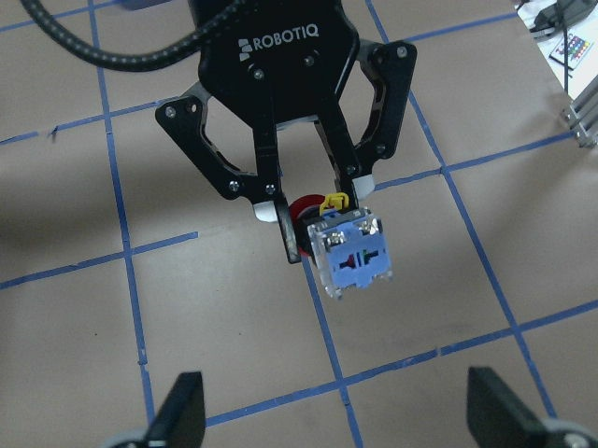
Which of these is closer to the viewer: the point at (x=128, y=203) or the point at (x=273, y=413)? The point at (x=273, y=413).
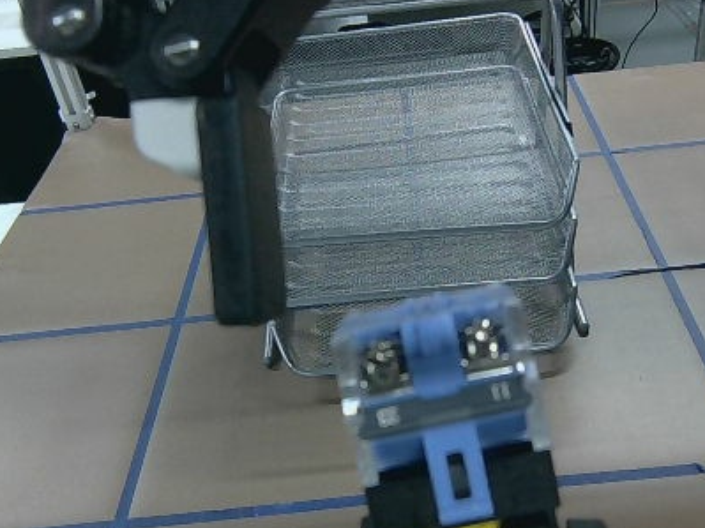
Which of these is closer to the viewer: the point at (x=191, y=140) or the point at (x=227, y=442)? The point at (x=191, y=140).
